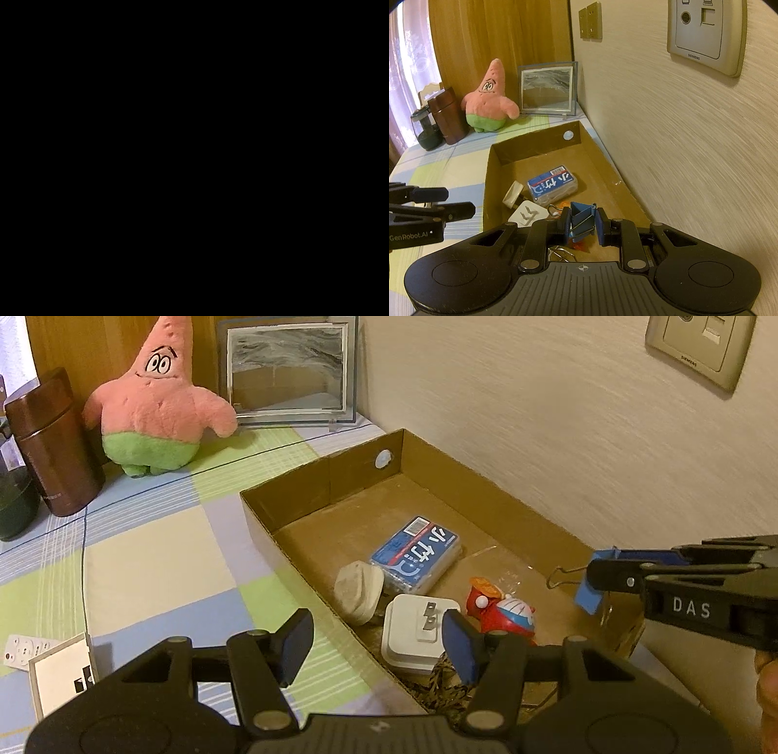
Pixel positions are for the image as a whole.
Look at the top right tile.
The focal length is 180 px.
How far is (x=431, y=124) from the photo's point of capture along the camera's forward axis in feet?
1.630

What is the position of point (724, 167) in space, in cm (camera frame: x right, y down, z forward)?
(11.4, -0.1, 11.5)

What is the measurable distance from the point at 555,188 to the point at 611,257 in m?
0.147

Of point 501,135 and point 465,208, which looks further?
point 501,135

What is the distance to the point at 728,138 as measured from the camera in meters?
0.104

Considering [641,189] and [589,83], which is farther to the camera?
[589,83]

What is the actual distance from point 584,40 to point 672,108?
377 millimetres

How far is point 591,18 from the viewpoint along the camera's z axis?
0.290 metres

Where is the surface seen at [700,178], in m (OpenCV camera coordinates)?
(0.113, 0.010, 0.148)

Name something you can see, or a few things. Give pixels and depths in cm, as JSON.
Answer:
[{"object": "blue binder clip", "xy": [582, 218], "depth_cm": 13.8}]

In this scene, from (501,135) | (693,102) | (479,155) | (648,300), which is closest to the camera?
(648,300)

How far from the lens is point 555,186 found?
1.021ft

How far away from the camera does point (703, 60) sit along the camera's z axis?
0.321 feet

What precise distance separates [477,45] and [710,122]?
0.675 meters

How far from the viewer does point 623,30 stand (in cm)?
20.6

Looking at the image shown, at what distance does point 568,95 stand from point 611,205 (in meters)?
0.370

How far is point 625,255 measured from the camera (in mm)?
62

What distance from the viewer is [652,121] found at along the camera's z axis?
0.709 feet
